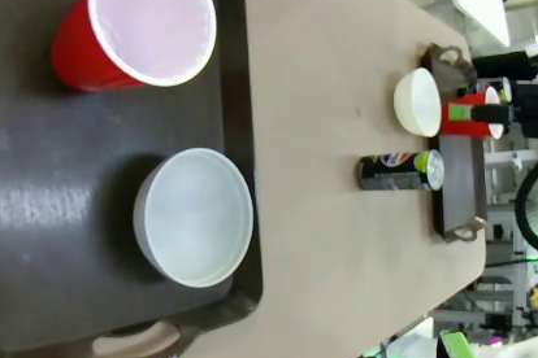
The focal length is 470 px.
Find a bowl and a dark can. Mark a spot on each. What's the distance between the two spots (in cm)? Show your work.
Bowl: at (192, 206), depth ≈ 43.2 cm
Dark can: at (389, 171), depth ≈ 62.6 cm
Gap in the image plane ≈ 23.1 cm
Depth gap = 62.6 - 43.2 = 19.4 cm
Straight-line distance = √(gap in the image plane² + depth gap²) = √(23.1² + 19.4²) = 30.2 cm
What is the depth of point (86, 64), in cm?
29.5
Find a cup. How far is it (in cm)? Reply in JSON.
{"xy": [140, 29], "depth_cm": 35.2}
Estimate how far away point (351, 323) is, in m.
0.67
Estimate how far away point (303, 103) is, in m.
0.60
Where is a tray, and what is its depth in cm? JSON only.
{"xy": [53, 161], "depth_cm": 34.6}
